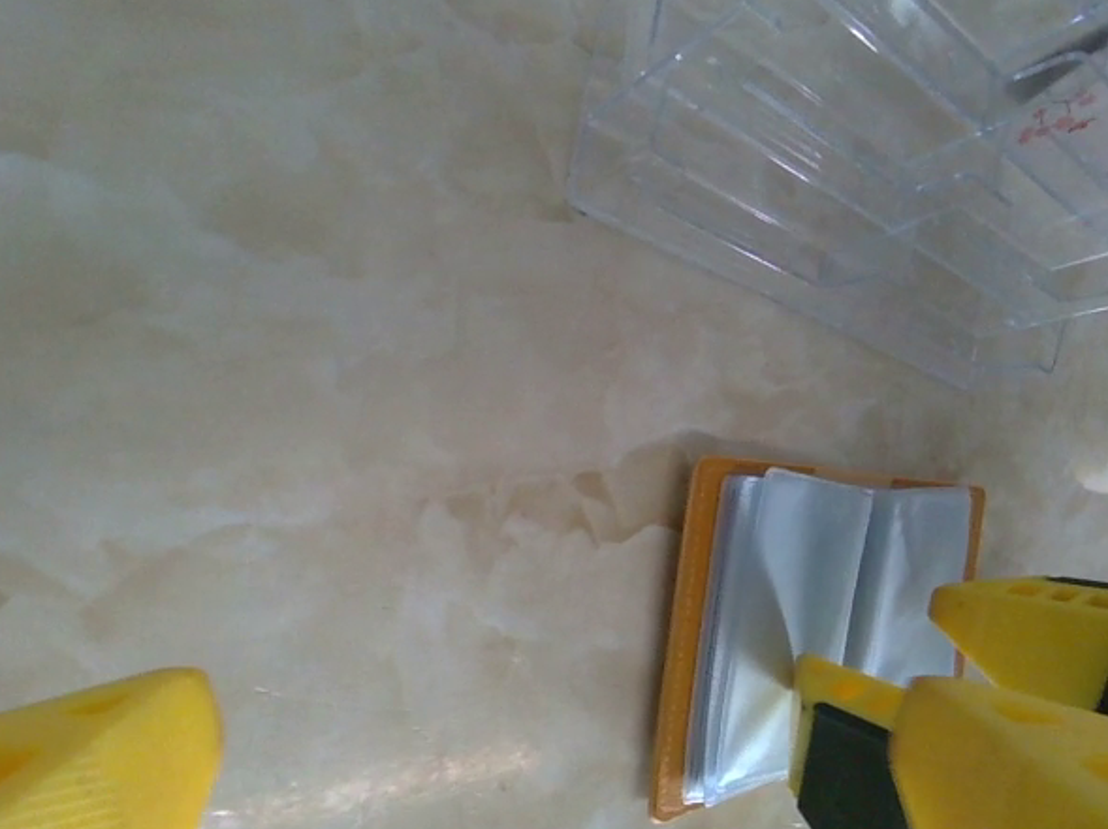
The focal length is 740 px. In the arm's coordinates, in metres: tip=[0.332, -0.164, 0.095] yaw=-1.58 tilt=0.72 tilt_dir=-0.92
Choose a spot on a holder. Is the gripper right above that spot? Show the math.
Holder: pixel (817, 625)
Where the gripper would land: (341, 587)
Offset right in the picture ~ 0.150 m
Offset up in the picture ~ -0.029 m
Picture right, in the arm's axes = (cos(yaw), sin(yaw)) = (cos(-1.58), sin(-1.58)) = (-0.009, -1.000)
Picture up, in the arm's axes = (-sin(yaw), cos(yaw)) = (1.000, -0.009)
Move = offset right * picture right + offset up * picture up = 0.150 * (-0.009, -1.000) + (-0.029) * (1.000, -0.009) = (-0.030, -0.150) m
Goal = tip + move = (0.332, -0.164) + (-0.030, -0.150) = (0.302, -0.314) m
Length of the move = sqrt((-0.030)**2 + (-0.150)**2) = 0.153 m
Lined up (within 0.02 m)? 0.153 >= 0.02, so no
